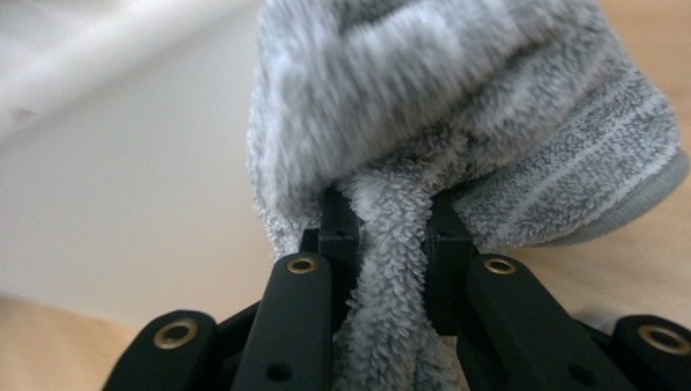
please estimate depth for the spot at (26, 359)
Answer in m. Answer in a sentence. The range from the camera to the spot at (26, 359) is 0.22 m.
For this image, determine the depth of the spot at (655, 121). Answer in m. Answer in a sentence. In this image, the depth of the spot at (655, 121) is roughly 0.09 m.
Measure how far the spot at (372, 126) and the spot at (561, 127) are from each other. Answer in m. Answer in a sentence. Going straight from the spot at (372, 126) to the spot at (561, 127) covers 0.05 m.
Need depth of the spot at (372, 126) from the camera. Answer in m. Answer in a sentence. The distance from the camera to the spot at (372, 126) comes out to 0.08 m.
